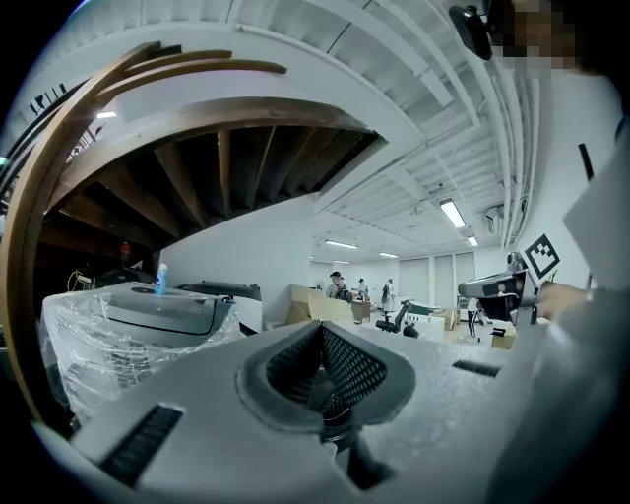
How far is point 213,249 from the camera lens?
4.470 feet

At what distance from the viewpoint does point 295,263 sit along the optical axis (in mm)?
1881

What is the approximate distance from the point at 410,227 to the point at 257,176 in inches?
142.00

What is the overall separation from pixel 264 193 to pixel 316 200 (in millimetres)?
852

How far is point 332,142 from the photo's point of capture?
1.011 meters

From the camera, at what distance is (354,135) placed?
1.031m

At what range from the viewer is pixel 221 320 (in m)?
0.358

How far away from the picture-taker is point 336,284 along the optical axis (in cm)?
288.8

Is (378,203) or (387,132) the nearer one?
(387,132)

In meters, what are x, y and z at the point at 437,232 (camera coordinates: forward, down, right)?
(3.366, -0.422, 3.219)

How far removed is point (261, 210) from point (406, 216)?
2.784 metres

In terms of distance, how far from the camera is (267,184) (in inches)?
53.24

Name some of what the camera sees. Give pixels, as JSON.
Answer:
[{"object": "wrapped machine", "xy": [148, 315]}]

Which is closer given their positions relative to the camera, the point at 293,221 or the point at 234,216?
the point at 234,216

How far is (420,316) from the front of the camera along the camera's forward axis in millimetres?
3121

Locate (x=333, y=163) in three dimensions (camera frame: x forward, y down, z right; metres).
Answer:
(1.401, -0.870, 0.154)

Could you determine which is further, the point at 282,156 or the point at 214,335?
the point at 282,156

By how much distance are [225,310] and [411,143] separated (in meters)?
1.650
